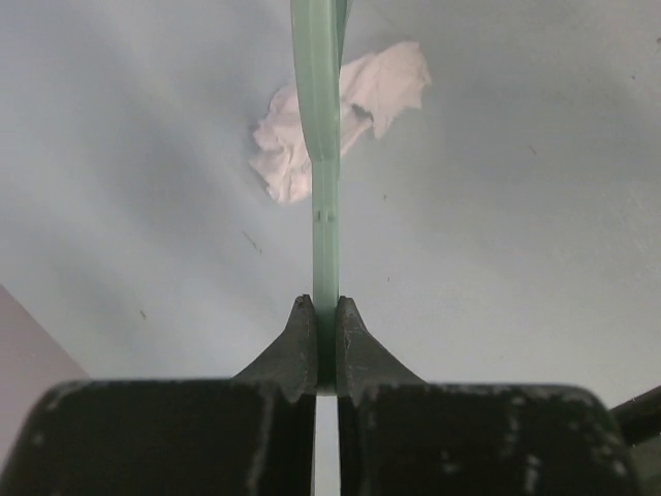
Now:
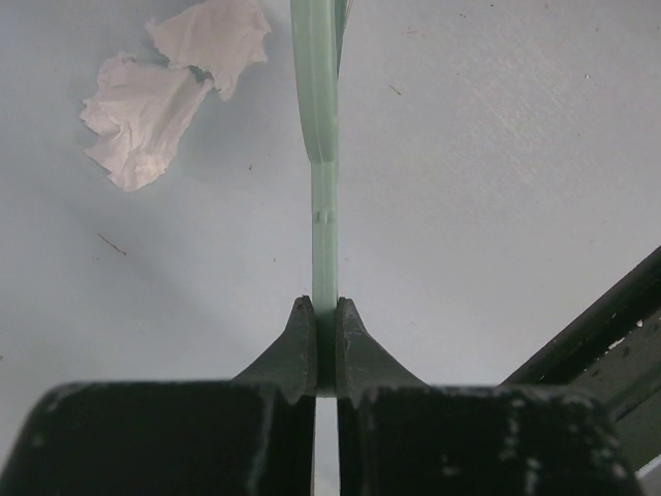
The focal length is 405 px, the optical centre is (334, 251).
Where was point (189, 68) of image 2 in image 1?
[351, 106]
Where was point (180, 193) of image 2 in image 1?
hidden
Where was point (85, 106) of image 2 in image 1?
[259, 126]
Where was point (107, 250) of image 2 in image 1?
[248, 245]
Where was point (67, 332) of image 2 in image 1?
[200, 306]
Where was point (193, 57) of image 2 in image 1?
[358, 98]
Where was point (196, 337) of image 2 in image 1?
hidden
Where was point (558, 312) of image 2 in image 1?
[644, 374]
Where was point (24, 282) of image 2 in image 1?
[175, 259]
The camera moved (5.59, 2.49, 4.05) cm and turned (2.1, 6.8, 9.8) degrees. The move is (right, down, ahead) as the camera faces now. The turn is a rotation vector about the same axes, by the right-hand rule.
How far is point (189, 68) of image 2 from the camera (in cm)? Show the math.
In image 1: (351, 106)
Lens distortion: small
Corrected for the turn = (351, 106) rotated by (-2.1, -6.8, -9.8) degrees = (280, 125)
Parallax in x = 280 - 189 = 91 px
Pixels from centre = 280 - 334 = -54 px
Depth = (focal length · move right - pixels from centre · move ahead) / parallax = (405 · 5.59 - (-54) · 4.05) / 91 = (2263.95 - (-218.7)) / 91 = 2482.65 / 91 = 27.3 cm
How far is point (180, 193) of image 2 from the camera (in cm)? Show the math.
In image 1: hidden, so can't triangulate
Estimated depth ≈ 29.5 cm
